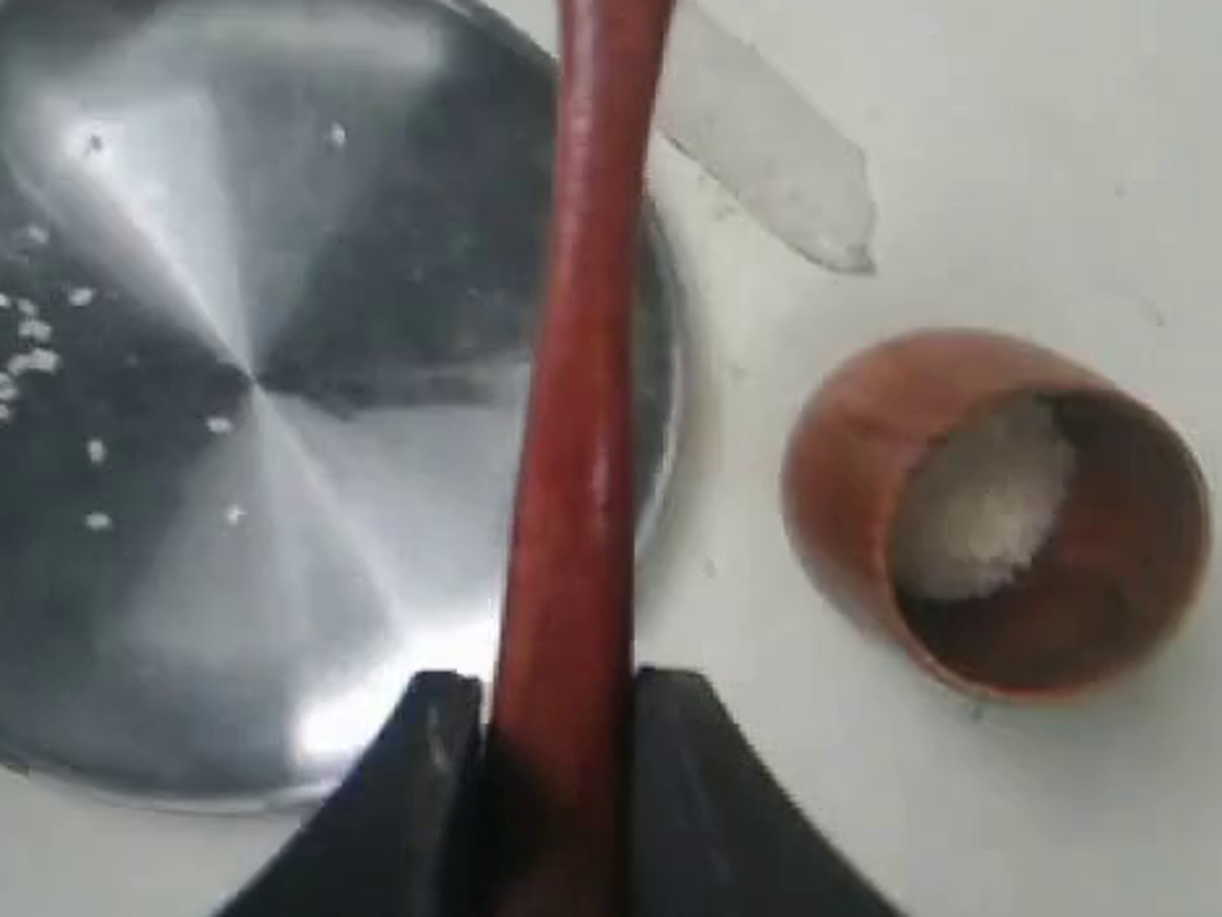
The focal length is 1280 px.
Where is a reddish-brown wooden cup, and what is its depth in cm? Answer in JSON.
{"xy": [1113, 576], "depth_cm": 27.2}
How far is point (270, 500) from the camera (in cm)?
30.3
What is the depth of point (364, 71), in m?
0.289
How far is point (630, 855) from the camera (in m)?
0.110
